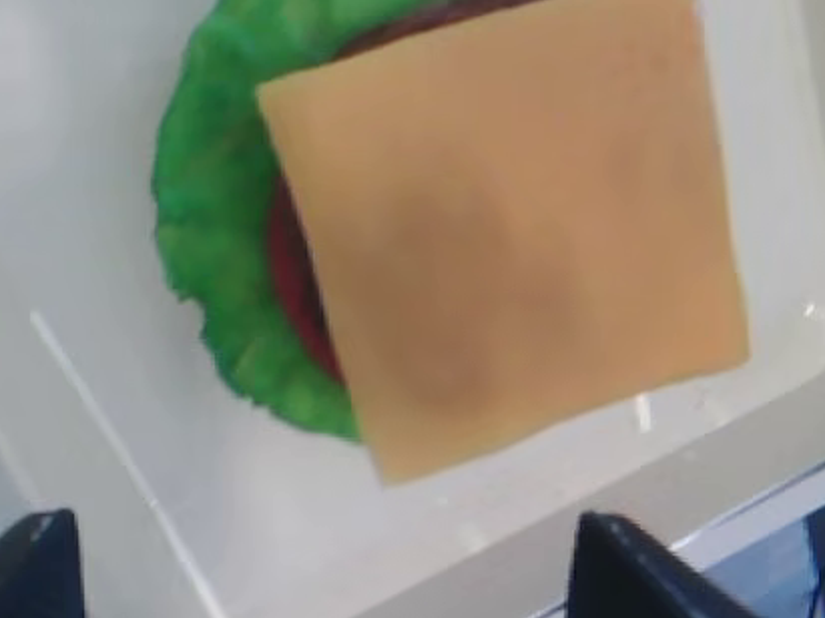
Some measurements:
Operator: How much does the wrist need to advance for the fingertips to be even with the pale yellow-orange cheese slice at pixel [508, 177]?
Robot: For the fingertips to be even with the pale yellow-orange cheese slice at pixel [508, 177], the arm must advance 7.8 centimeters.
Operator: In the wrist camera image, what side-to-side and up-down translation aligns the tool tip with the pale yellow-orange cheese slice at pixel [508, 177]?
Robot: The horizontal and vertical correction to target the pale yellow-orange cheese slice at pixel [508, 177] is 3.5 centimeters to the right and 2.9 centimeters up.
